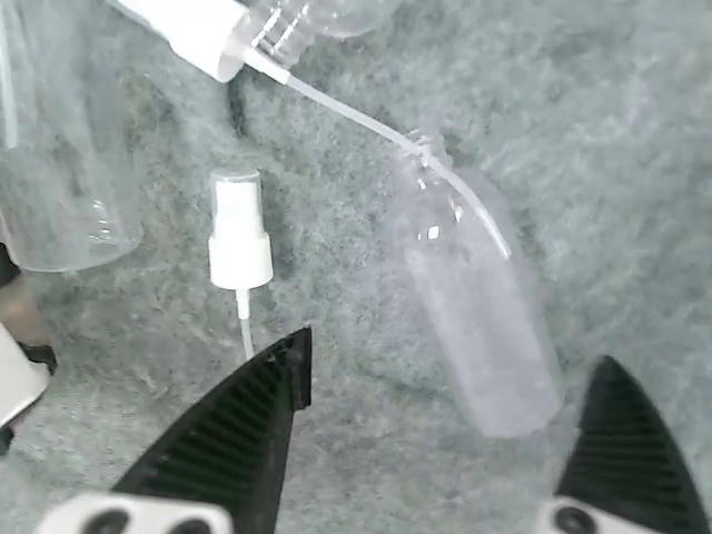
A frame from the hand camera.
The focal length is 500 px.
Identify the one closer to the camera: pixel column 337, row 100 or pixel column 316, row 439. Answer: Pixel column 337, row 100.
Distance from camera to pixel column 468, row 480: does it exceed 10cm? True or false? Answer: True.
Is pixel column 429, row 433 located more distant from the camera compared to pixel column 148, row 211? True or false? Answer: True.
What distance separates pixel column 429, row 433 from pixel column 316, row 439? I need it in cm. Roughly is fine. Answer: Approximately 5cm.
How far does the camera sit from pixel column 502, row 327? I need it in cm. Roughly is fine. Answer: Approximately 21cm.
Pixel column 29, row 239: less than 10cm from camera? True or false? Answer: False.
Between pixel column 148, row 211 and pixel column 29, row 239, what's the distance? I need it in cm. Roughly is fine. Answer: Approximately 5cm.
